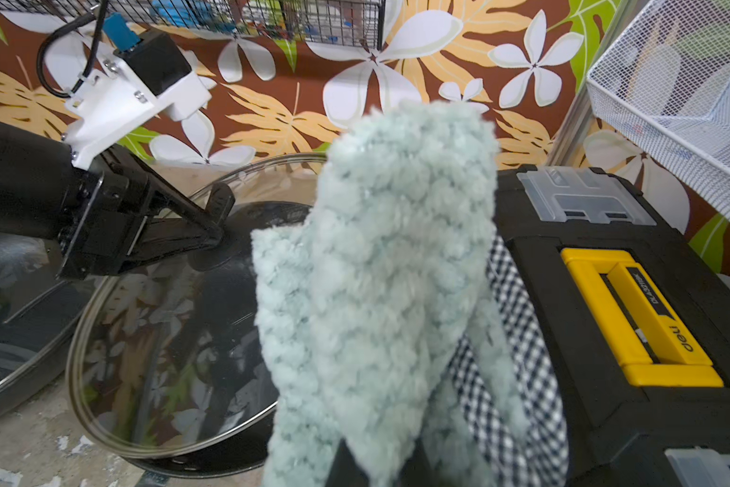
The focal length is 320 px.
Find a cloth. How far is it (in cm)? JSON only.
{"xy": [395, 305], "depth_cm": 6.9}
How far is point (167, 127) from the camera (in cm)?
65.1
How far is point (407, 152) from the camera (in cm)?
6.8
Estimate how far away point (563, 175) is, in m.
0.391
